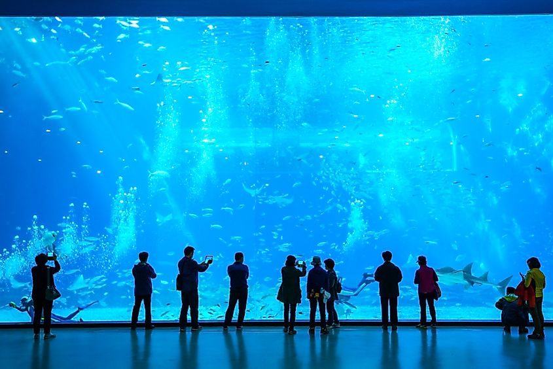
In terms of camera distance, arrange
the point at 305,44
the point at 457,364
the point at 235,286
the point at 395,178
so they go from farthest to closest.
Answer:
the point at 395,178, the point at 305,44, the point at 235,286, the point at 457,364

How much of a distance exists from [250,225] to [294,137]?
9.76 m

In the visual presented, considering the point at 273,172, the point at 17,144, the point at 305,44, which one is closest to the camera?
the point at 273,172

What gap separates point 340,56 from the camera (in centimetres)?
2480

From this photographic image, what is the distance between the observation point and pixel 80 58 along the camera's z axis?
2558 cm

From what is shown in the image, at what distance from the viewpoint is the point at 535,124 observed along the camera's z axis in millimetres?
32438

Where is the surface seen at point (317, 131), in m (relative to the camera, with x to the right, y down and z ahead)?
(1.95, -2.52, 25.62)

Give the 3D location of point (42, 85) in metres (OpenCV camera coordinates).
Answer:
(-10.95, -4.65, 25.38)

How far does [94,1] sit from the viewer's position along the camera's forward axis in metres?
7.73

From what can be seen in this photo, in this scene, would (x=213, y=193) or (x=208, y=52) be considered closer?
(x=208, y=52)

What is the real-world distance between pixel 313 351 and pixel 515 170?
32172mm

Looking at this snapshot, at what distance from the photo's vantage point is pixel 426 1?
7605 mm

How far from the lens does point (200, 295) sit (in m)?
26.9

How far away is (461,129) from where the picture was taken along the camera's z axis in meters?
29.9

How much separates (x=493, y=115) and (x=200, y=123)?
18.7 metres

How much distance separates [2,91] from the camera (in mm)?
20000

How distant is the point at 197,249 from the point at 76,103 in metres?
12.3

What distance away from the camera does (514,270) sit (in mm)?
36000

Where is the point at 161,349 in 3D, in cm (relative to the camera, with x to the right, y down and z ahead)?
(-145, 207, 680)

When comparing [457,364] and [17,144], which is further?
[17,144]

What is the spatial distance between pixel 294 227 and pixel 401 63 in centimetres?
1266

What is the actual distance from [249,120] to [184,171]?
26.7ft

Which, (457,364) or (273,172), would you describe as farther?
(273,172)
